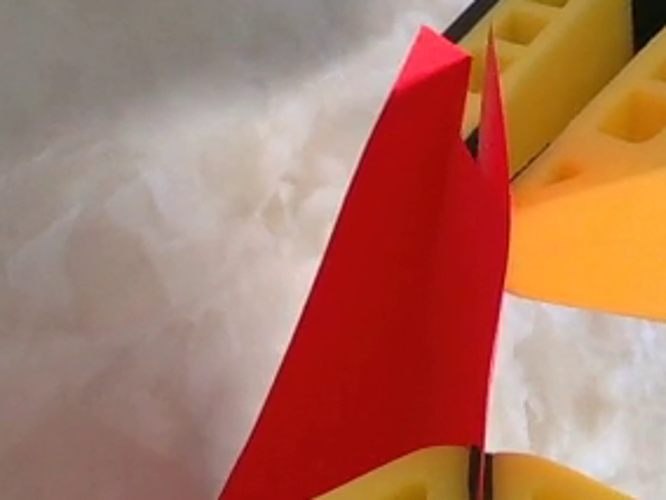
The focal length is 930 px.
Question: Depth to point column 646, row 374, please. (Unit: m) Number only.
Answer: 0.377

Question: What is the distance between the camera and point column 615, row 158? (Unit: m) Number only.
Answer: 0.130

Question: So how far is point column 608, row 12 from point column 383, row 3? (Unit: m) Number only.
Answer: 0.138

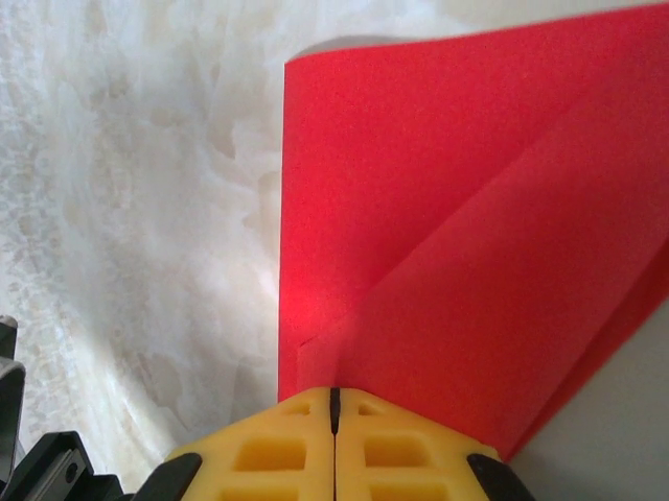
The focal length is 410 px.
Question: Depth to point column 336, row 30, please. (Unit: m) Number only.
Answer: 0.081

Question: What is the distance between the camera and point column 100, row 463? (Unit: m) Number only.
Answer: 0.260

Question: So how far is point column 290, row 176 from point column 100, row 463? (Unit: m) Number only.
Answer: 0.264

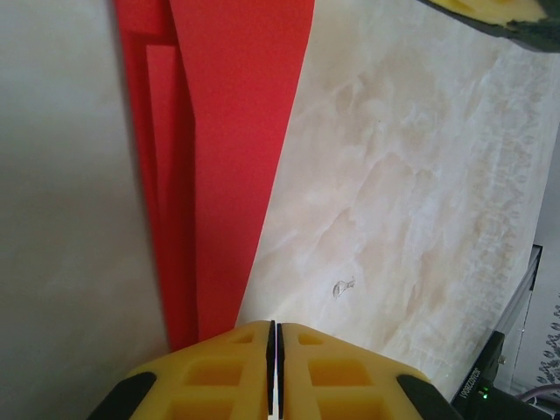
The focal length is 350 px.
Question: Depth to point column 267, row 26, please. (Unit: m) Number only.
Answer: 0.076

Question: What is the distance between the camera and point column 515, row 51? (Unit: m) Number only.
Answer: 0.221

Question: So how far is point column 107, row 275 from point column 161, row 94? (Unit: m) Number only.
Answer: 0.036

